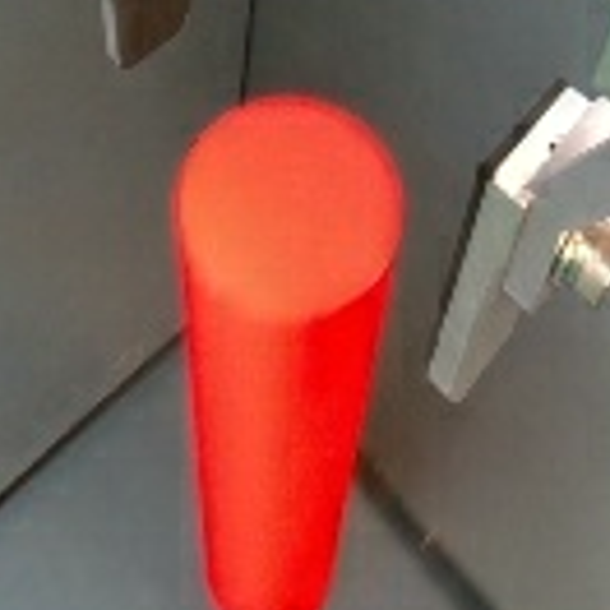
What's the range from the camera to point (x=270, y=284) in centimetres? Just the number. 14.9
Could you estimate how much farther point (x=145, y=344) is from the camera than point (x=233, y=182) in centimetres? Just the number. 14.5
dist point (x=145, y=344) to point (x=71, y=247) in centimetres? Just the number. 4.5
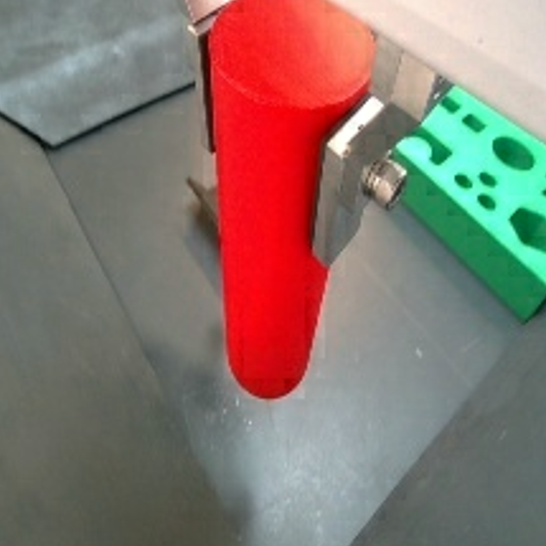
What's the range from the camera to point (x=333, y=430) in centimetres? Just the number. 37.2
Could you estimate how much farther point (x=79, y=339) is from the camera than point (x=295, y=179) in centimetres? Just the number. 21.1
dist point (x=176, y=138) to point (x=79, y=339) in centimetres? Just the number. 28.9
